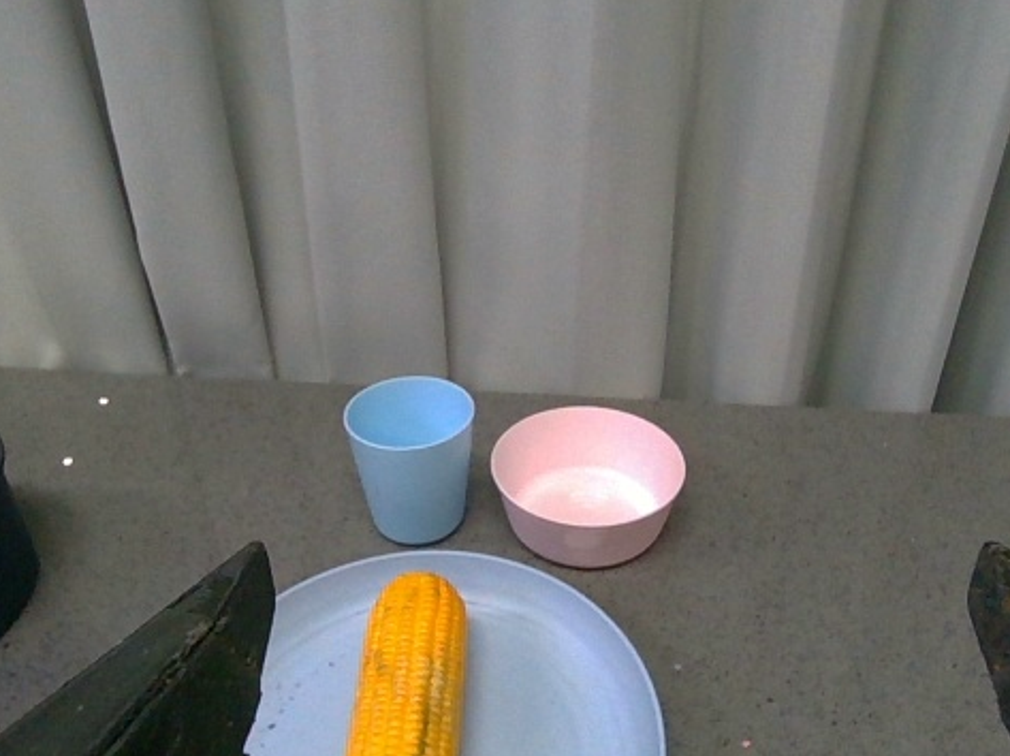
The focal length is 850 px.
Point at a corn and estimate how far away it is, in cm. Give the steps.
Location: (408, 705)
Edges: (353, 720), (459, 732)
Size in the image = √((459 − 353)² + (732 − 720)²) = 107 px
Actual size ≈ 4.5 cm
Depth = focal length × actual size / size in the image = 850 × 4.5 / 107 = 35.7 cm
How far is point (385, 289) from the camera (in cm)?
63.3
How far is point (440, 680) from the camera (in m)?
0.377
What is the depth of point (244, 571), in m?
0.093
